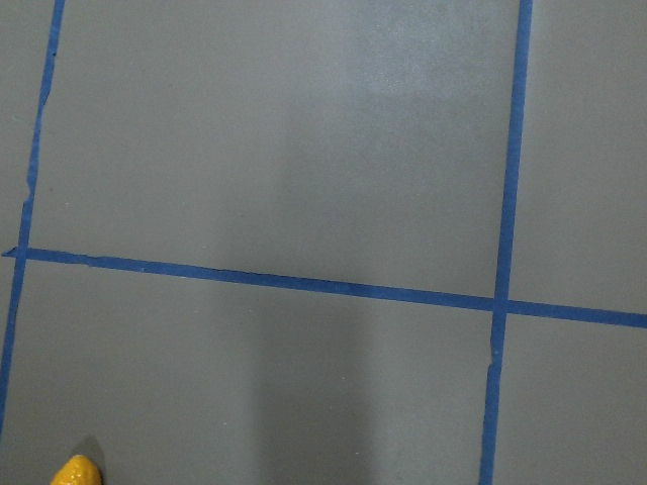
Quick one: depth of the point at column 221, row 431? Give it in m. Format: JSON
Answer: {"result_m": 0.376}
The point at column 151, row 128 vs the point at column 580, row 390, which is nearer the lens? Format: JSON
Answer: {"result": "point at column 580, row 390"}
Measure how far the point at column 463, row 239 and the point at column 97, row 379 are from each other. Give it in m. Format: JSON
Answer: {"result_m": 0.321}
Report the depth value at the point at column 192, row 109. Give it in m. Format: JSON
Answer: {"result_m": 0.395}
